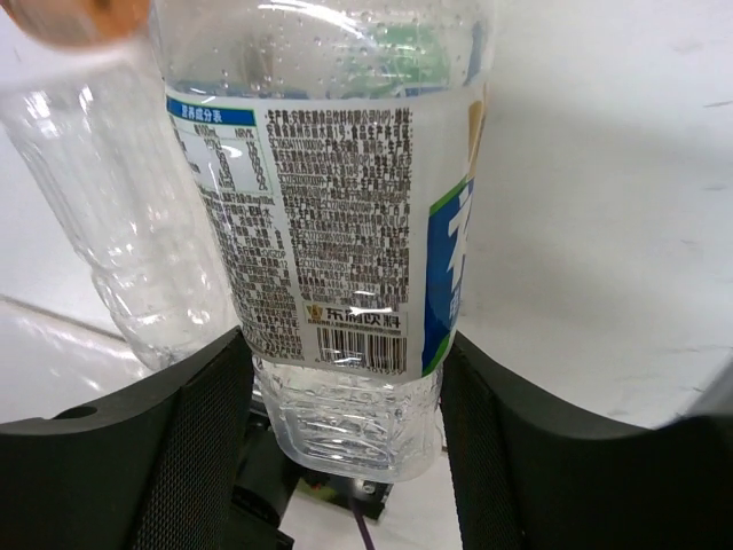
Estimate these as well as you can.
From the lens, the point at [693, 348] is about 24.5 centimeters away.
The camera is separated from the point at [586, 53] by 18.5 centimeters.
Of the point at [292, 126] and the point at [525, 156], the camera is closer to the point at [292, 126].
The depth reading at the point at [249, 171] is 9.7 centimeters.
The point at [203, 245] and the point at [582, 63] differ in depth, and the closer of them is the point at [582, 63].
